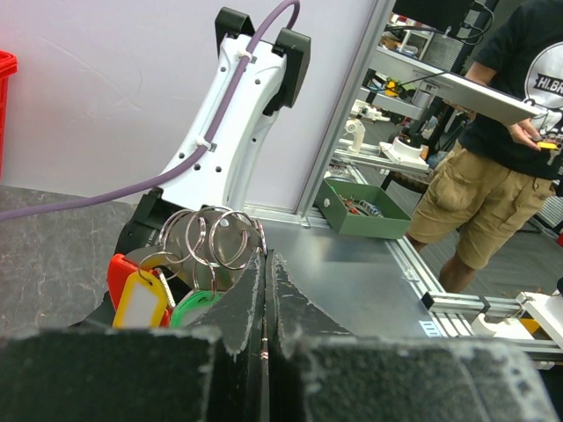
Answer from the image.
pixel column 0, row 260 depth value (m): 0.564
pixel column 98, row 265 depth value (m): 0.618
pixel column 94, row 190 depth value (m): 0.799
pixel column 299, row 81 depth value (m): 0.406
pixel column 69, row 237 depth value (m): 0.648
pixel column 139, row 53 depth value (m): 0.680
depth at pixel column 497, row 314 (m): 0.831
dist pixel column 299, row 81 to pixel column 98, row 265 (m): 0.449
